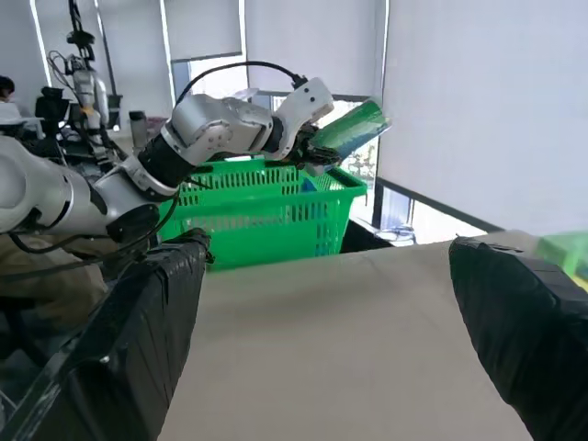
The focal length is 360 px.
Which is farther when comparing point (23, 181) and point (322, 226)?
point (322, 226)

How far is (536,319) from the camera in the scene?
0.066m

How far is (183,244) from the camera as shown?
0.293ft

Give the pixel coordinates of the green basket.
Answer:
[267, 215]

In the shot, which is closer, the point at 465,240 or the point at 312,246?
the point at 465,240

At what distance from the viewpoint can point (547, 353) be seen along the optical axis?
6.4cm

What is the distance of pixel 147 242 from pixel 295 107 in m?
0.239

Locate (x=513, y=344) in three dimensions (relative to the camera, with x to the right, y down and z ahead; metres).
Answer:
(0.046, 0.025, 0.073)

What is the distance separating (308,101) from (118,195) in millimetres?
245

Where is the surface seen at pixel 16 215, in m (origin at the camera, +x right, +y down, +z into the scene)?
(-0.221, -0.005, 0.288)

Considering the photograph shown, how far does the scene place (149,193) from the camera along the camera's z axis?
409mm

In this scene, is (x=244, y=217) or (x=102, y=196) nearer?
(x=102, y=196)

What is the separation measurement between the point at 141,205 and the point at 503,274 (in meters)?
0.393

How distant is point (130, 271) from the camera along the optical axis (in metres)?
0.072

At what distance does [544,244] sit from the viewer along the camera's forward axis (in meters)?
0.512

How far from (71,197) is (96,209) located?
0.107 ft

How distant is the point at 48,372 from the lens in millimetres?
56

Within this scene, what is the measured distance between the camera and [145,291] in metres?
0.065
